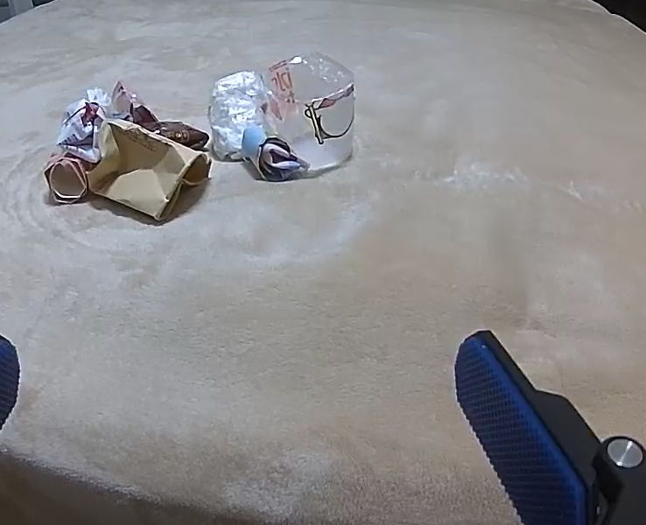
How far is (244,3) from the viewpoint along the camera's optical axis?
0.962m

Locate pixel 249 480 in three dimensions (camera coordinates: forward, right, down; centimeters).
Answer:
(24.1, -3.2, 10.5)

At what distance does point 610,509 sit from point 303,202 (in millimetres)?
321

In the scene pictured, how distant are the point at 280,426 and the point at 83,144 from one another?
255 millimetres

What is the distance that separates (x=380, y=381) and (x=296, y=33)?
2.036 feet

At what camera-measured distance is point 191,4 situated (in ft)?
3.240

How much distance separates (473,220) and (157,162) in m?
0.221

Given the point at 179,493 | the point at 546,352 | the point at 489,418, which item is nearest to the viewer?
the point at 489,418

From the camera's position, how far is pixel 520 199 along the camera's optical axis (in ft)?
1.273

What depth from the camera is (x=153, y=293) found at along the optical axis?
0.300 m

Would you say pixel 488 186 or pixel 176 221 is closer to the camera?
pixel 176 221

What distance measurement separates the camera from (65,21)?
88.3 cm

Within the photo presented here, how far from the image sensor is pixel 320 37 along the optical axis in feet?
2.409

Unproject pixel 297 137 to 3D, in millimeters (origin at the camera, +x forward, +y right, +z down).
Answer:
(407, -19, -95)

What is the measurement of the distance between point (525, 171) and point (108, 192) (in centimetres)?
33.1

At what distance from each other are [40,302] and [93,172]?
0.371 feet

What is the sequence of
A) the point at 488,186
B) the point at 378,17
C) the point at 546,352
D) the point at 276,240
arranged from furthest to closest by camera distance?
the point at 378,17 > the point at 488,186 > the point at 276,240 > the point at 546,352

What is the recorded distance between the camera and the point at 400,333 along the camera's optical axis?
0.289 metres

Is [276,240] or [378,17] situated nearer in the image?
[276,240]

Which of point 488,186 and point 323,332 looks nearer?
point 323,332

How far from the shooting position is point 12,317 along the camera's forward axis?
28.3 cm

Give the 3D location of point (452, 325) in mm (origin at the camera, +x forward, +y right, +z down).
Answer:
(294, 72, 36)

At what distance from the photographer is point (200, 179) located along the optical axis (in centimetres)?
37.8
